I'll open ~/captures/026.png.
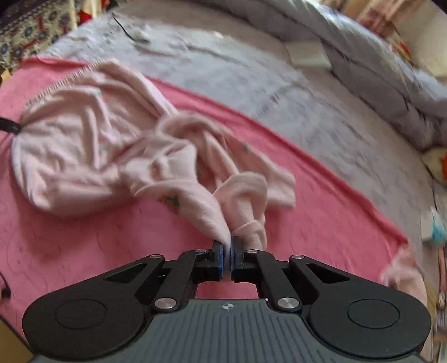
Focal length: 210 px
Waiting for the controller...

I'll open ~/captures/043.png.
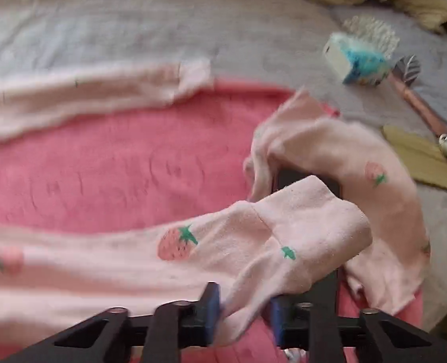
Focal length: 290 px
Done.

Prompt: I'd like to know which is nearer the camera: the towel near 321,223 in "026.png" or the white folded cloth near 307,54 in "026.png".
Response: towel

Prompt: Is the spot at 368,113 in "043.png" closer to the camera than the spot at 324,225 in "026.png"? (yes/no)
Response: no

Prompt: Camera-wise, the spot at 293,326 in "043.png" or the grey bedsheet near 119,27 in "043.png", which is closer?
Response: spot at 293,326 in "043.png"

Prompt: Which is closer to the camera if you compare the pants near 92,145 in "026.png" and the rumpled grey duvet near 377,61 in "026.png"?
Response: pants

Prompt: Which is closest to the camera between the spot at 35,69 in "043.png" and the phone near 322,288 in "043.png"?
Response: phone near 322,288 in "043.png"

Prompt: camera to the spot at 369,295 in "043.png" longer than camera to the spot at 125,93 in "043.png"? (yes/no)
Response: no

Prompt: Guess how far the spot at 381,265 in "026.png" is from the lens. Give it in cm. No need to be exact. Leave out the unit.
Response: 36

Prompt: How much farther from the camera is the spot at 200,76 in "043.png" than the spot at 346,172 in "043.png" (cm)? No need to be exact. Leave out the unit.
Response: 8

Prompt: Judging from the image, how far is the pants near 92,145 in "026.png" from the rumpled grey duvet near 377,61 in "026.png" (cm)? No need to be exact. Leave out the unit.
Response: 91

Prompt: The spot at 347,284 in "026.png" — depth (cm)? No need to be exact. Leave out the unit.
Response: 6

